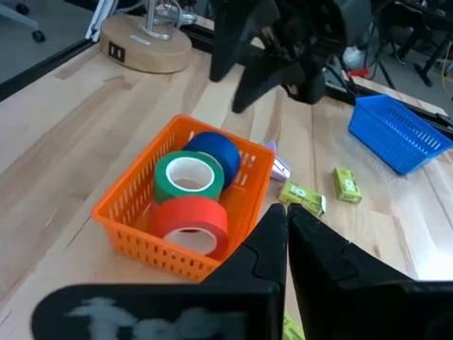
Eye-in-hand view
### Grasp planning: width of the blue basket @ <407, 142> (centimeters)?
Looks like 14 centimeters.

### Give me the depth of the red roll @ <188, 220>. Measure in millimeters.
Estimated at 225 millimeters.

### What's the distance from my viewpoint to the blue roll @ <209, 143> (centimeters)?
It's 30 centimeters away.

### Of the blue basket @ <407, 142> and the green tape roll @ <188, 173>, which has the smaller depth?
Looks like the green tape roll.

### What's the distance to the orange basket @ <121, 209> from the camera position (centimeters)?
It's 24 centimeters away.

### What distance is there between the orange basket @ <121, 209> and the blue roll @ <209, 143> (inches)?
Somewhere around 4 inches.

